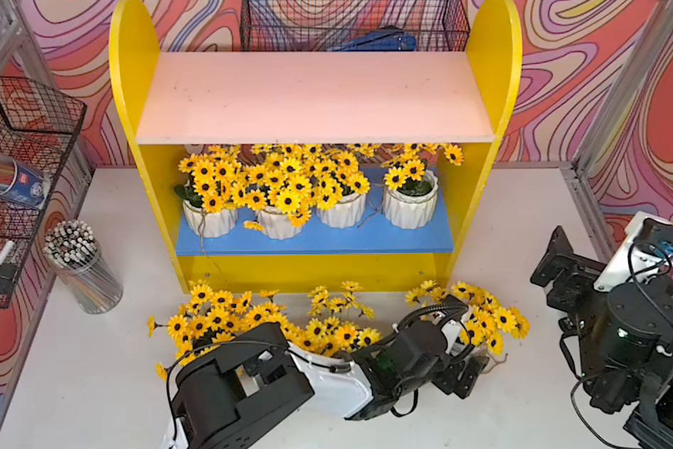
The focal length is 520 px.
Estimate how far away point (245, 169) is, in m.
0.845
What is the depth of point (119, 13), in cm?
65.6
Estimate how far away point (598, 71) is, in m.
1.083
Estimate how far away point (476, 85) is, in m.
0.776
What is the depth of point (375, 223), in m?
0.955
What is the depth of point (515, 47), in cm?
64.4
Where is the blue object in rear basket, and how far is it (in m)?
(389, 40), 0.904 m
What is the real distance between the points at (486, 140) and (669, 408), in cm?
38.1
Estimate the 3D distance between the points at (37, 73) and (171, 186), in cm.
42.7
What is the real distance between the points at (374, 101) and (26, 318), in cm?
78.7
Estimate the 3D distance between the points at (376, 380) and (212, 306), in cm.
27.3
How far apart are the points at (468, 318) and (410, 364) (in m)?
0.151
